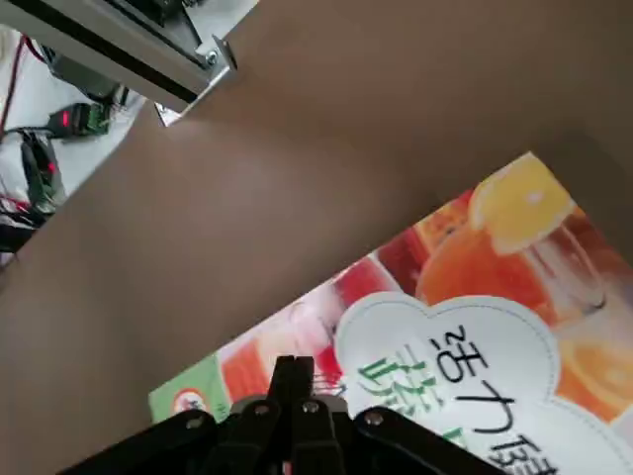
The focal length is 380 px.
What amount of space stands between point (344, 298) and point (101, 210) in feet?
0.940

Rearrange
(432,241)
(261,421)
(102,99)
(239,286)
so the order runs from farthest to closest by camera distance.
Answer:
(102,99) → (239,286) → (432,241) → (261,421)

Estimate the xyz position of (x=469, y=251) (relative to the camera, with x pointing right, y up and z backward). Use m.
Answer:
(0.061, -0.005, -0.154)

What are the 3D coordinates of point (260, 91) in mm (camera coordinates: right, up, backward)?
(-43, 110, -285)

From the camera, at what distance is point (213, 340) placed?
0.908 feet

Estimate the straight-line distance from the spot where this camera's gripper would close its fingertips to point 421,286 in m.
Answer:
0.063

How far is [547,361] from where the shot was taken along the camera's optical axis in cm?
13.9

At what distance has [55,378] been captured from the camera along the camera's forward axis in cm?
36.1

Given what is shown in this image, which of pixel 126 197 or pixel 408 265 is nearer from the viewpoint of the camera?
pixel 408 265

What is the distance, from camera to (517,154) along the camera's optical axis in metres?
0.198

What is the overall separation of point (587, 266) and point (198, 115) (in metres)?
0.285

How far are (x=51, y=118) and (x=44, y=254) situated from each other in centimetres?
14.7

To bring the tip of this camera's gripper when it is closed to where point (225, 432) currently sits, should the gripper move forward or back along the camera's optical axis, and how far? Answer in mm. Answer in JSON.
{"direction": "back", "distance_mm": 56}

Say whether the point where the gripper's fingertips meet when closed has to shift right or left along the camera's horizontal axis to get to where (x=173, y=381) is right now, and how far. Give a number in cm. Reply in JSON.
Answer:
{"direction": "left", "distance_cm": 7.8}

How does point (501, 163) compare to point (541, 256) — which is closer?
point (541, 256)

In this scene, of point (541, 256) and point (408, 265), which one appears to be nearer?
point (541, 256)

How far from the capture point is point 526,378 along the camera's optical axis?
142 millimetres

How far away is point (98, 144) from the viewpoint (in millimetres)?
394

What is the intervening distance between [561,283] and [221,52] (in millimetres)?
282

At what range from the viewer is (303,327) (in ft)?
0.615

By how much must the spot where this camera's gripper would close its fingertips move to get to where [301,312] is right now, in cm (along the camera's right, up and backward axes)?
(0.0, 1.9, -3.3)

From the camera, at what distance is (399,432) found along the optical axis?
9.6 centimetres

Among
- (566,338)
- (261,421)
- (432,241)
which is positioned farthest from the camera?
(432,241)

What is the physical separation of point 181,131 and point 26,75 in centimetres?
31.4

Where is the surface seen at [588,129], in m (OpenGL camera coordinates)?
(0.132, 0.054, -0.185)

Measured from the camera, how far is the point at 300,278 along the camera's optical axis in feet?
0.818

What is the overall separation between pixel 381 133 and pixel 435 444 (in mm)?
185
